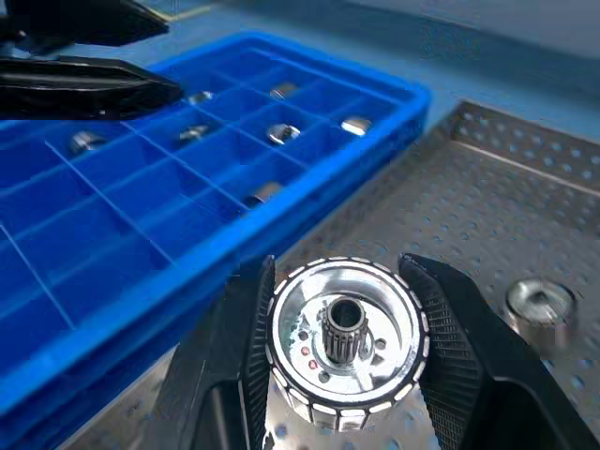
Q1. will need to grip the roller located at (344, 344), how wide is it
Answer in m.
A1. Maybe 0.035 metres.

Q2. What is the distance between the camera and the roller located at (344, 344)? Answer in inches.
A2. 3.1 inches.

